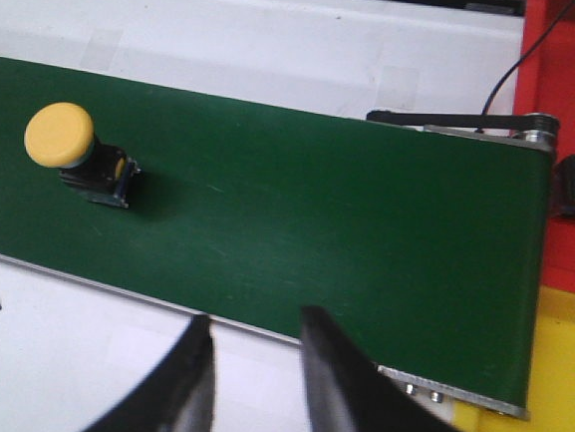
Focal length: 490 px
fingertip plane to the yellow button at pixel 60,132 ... 0.16 m
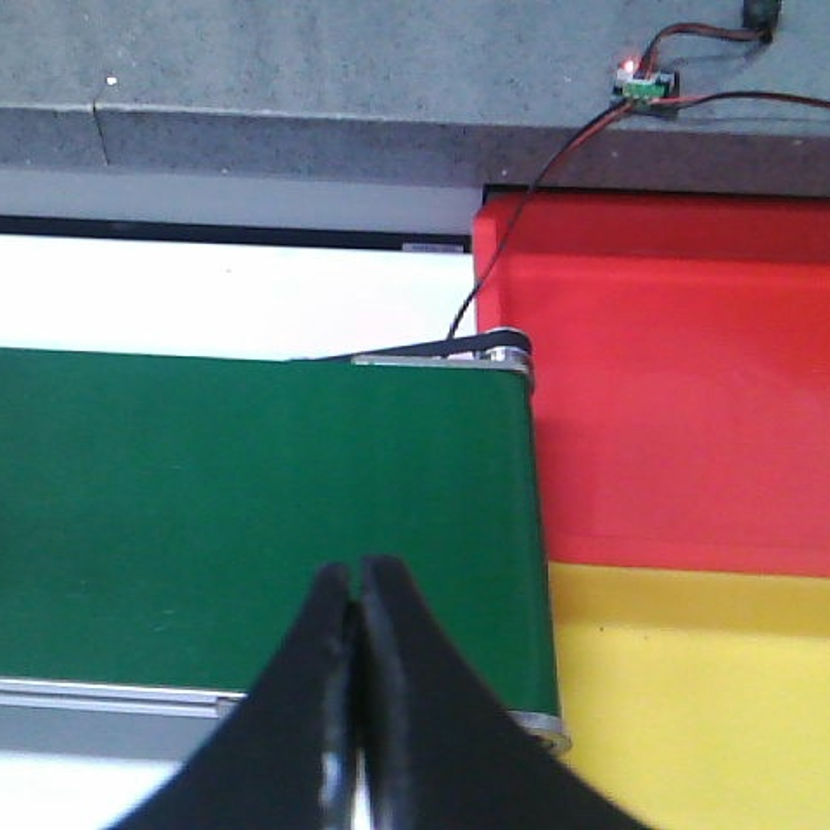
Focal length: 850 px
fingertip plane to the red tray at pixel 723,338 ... 0.36 m
